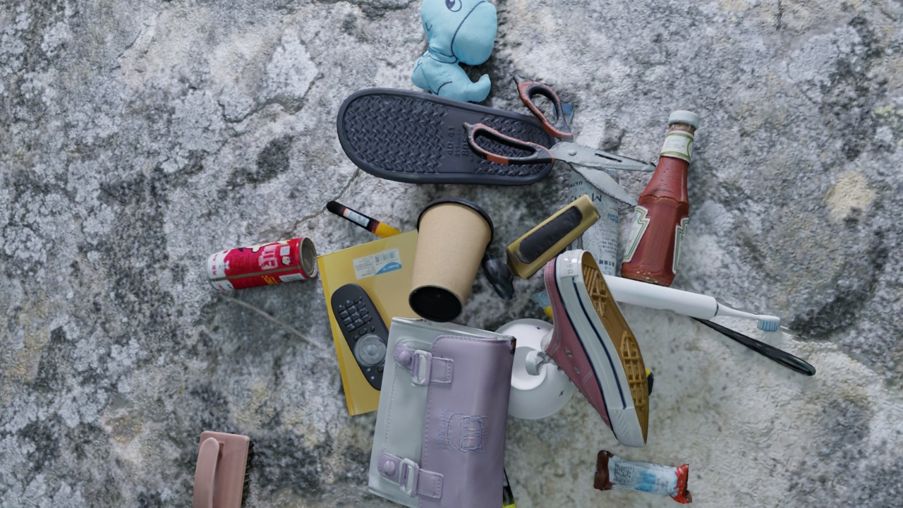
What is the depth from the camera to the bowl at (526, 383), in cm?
73.9
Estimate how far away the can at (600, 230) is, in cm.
75.2
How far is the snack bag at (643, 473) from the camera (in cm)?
71.2
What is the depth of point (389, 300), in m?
0.795
